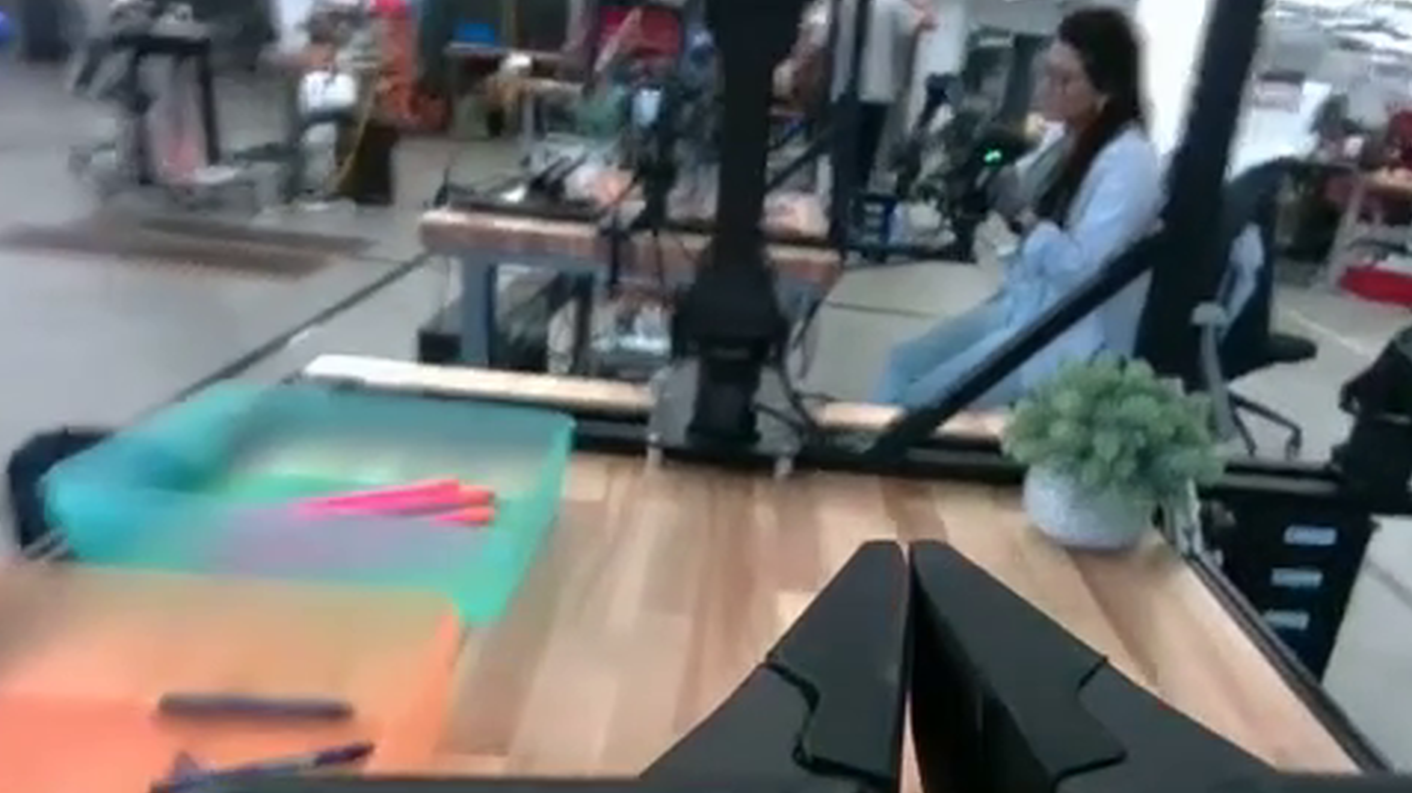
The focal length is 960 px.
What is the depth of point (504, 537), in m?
0.55
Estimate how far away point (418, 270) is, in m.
4.27
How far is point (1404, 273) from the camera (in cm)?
500.9
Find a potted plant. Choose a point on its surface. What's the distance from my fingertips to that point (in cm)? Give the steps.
Where the fingertips would meet: at (921, 591), depth ≈ 11.0 cm
Potted plant: at (1111, 433), depth ≈ 68.7 cm
Ahead = object depth - fingertip depth = 68.7 - 11.0 = 57.7 cm
Right of the fingertips ≈ 19.0 cm
Down from the fingertips ≈ -1.2 cm
Distance = √(ahead² + right² + down²) = √(57.7² + 19.0² + (-1.2)²) = 60.8 cm
